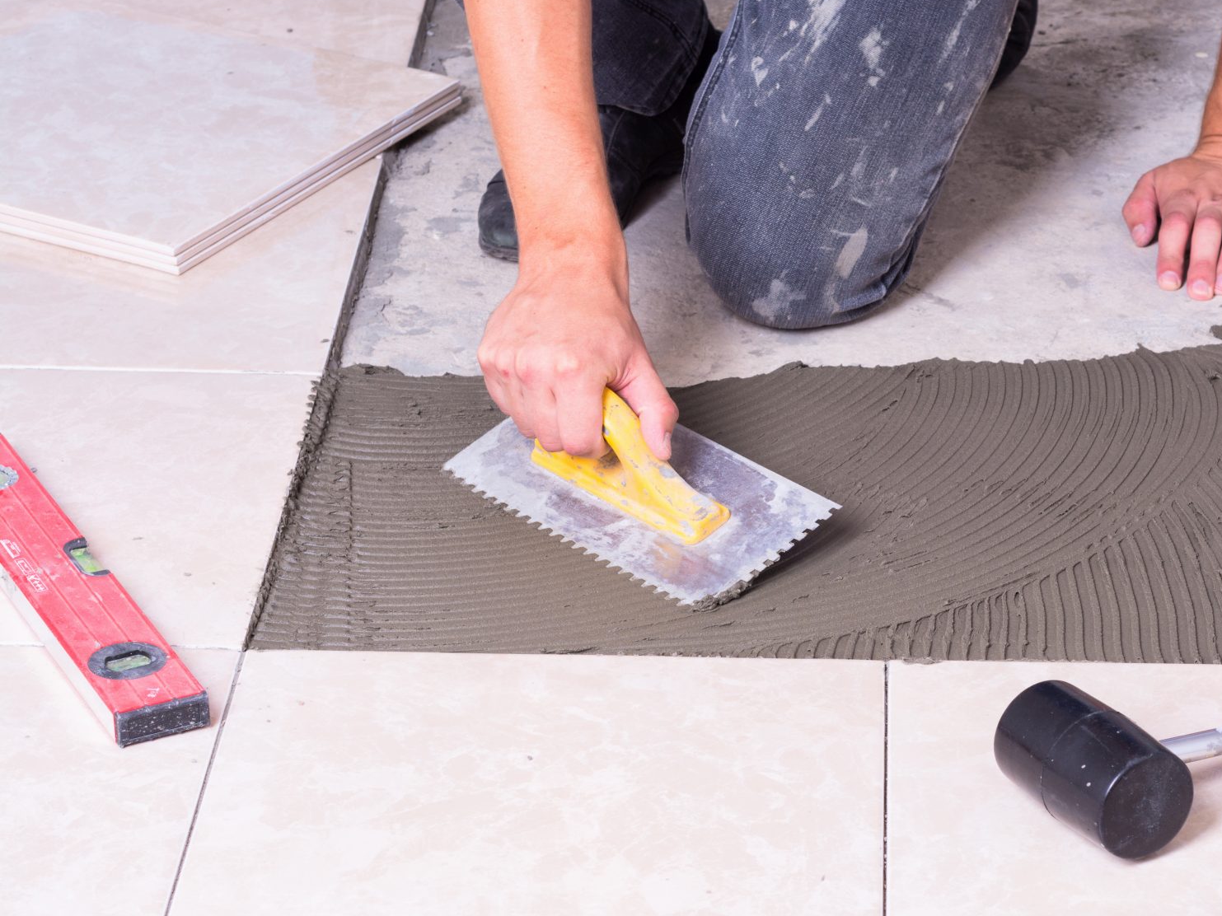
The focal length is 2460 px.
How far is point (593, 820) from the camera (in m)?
1.46
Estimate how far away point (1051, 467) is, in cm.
173.1
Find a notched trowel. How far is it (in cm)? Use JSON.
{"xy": [649, 503], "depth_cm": 160.9}
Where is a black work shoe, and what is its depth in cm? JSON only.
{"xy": [623, 161], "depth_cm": 202.6}
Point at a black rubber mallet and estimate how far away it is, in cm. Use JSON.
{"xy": [1154, 770], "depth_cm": 138.6}
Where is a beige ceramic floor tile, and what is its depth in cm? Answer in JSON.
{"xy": [536, 839], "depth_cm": 144.8}
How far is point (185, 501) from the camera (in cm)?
168.8
